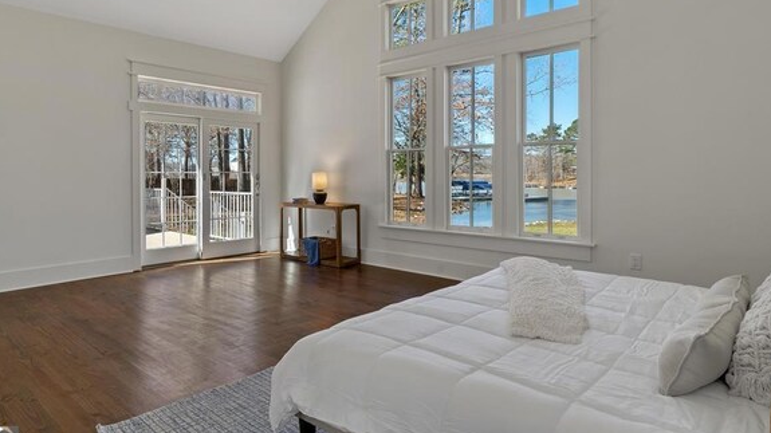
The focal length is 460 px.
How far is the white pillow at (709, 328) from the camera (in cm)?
128.7
